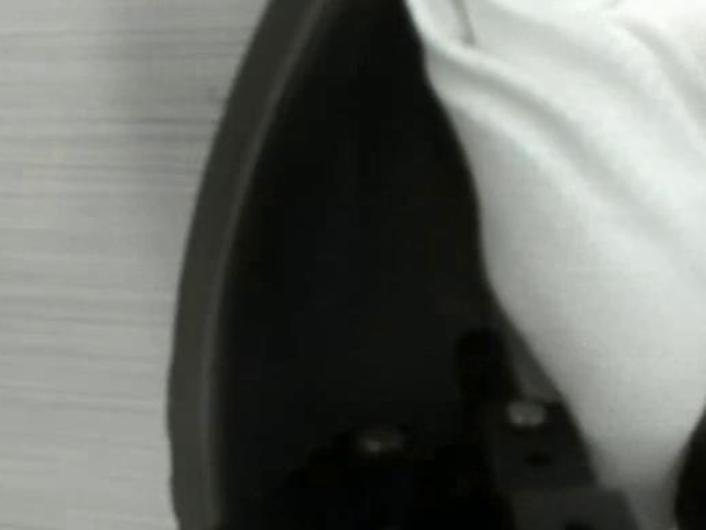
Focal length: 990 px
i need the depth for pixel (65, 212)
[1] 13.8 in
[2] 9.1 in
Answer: [2]
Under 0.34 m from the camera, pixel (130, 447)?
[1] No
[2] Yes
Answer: [2]
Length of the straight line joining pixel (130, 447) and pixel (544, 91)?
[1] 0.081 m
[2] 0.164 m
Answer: [2]
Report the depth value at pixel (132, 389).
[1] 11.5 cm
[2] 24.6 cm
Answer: [2]
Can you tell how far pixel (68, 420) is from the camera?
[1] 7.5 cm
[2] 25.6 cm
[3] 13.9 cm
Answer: [2]
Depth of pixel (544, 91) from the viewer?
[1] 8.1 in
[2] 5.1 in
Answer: [2]
